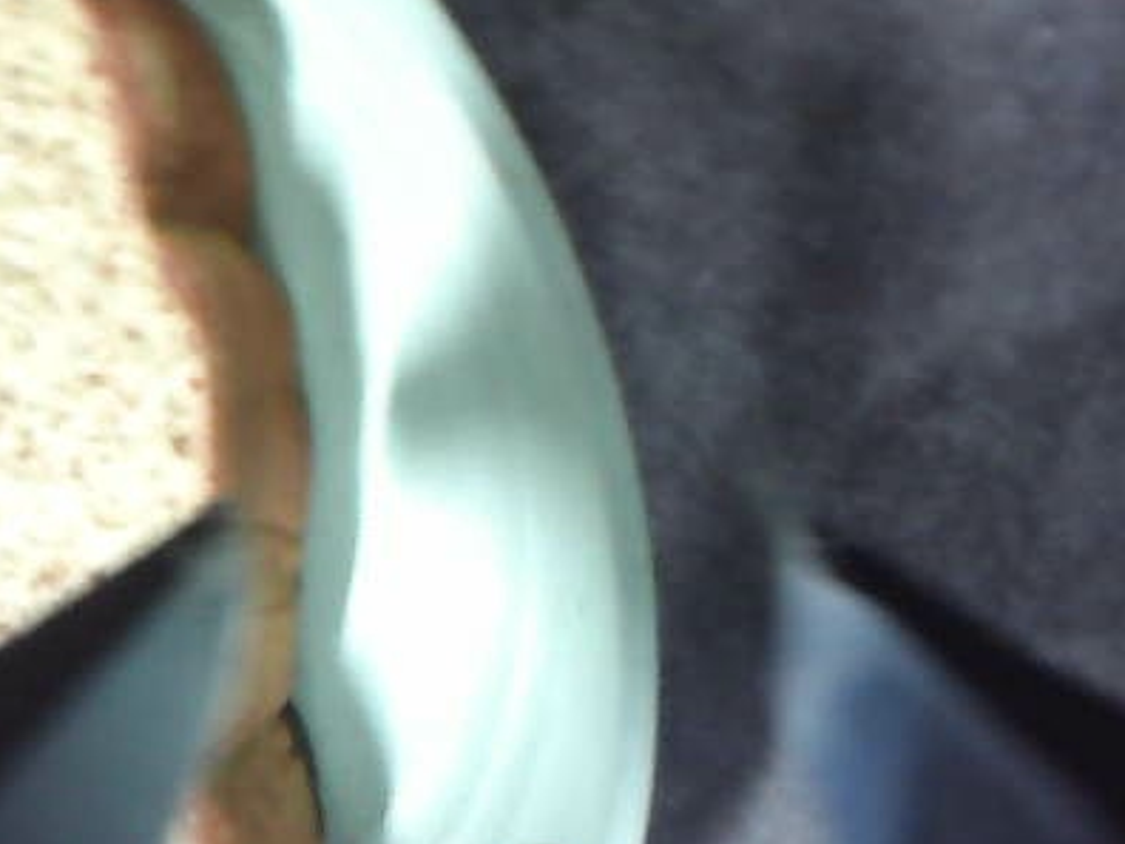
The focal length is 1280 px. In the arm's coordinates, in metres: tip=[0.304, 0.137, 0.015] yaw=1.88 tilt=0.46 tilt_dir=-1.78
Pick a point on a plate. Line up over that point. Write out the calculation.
Plate: pixel (475, 691)
Going straight down, the gripper lands at: (532, 515)
Gap right in the picture ≈ -0.007 m
Gap up in the picture ≈ -0.023 m
Picture right, in the arm's axes = (cos(yaw), sin(yaw)) = (cos(1.88), sin(1.88)) = (-0.304, 0.953)
Picture up, in the arm's axes = (-sin(yaw), cos(yaw)) = (-0.953, -0.304)
Move = gap right · picture right + gap up · picture up = -0.007 · (-0.304, 0.953) + (-0.023) · (-0.953, -0.304) = (0.024, 0.000) m
New position = tip + move = (0.304, 0.137) + (0.024, 0.000) = (0.328, 0.137) m
Length of the move = √(0.024² + 0.000²) = 0.024 m
Lined up already (within 0.02 m)? 0.024 ≥ 0.02, so no
